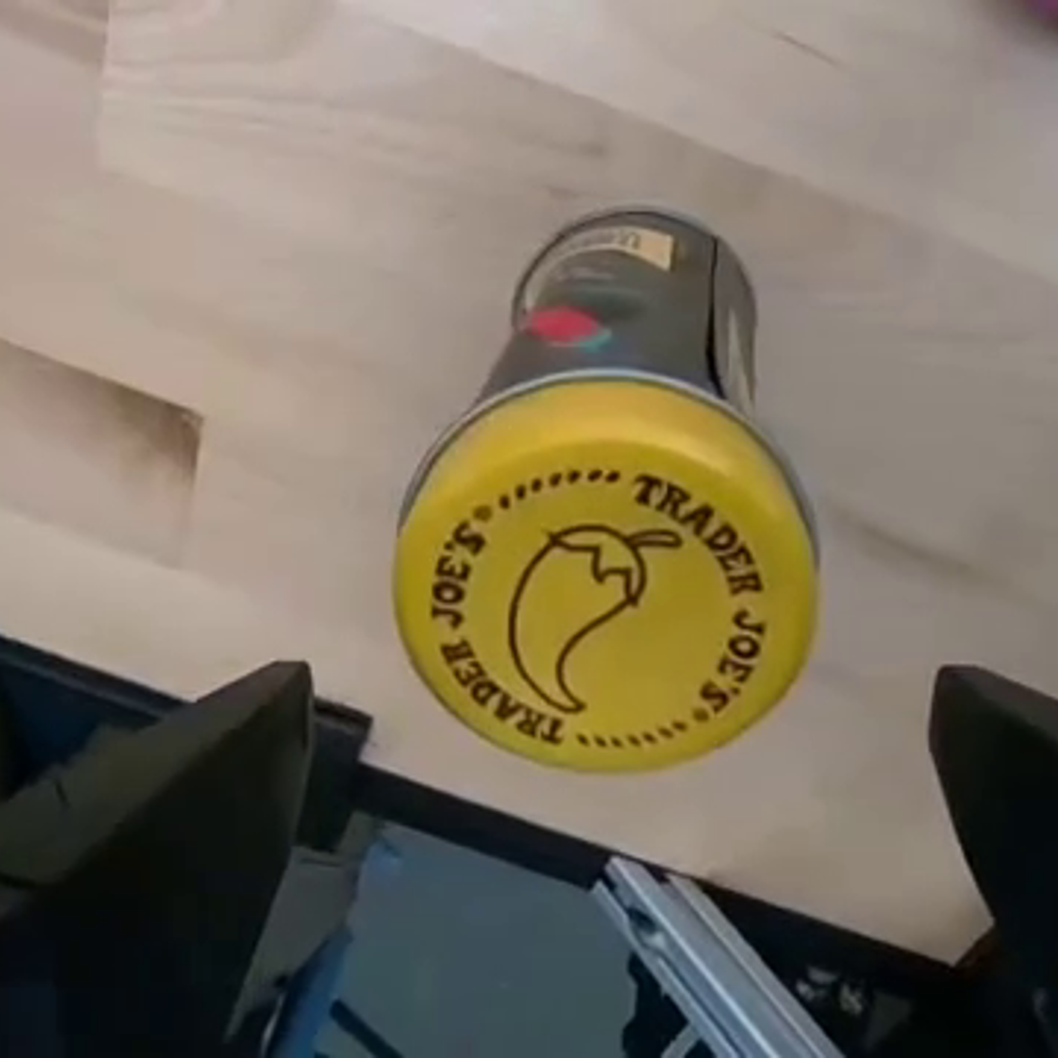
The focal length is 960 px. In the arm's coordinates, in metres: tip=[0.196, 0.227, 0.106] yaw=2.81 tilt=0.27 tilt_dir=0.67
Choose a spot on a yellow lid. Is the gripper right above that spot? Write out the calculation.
Yellow lid: pixel (606, 583)
Going straight down, the gripper lands at: (628, 676)
Error right in the image ≈ -0.004 m
Error up in the image ≈ 0.011 m
Image right, in the arm's axes = (cos(yaw), sin(yaw)) = (cos(2.81), sin(2.81)) = (-0.946, 0.326)
Image up, in the arm's axes = (-sin(yaw), cos(yaw)) = (-0.326, -0.946)
Move = error right · image right + error up · image up = -0.004 · (-0.946, 0.326) + 0.011 · (-0.326, -0.946) = (0.000, -0.012) m
New position = tip + move = (0.196, 0.227) + (0.000, -0.012) = (0.196, 0.215) m
Distance to move = √(0.000² + (-0.012)²) = 0.012 m
Lined up (within 0.02 m)? 0.012 < 0.02, so yes
